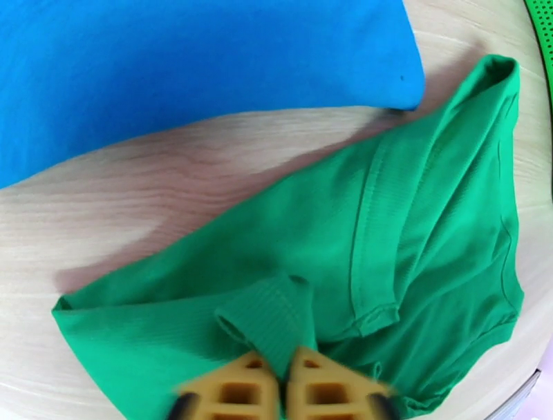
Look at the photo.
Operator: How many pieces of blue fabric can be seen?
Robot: Just one.
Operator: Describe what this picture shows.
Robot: A crumpled green garment and a smooth piece of blue fabric lie on a light wood-grain surface, with the blurry yellowish jaws of a gripper at the bottom over the green cloth.
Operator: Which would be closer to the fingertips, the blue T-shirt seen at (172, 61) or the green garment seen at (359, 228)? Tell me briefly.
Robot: The green garment is nearest.
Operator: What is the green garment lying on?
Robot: It is lying on a pale surface with a wood-grain look.
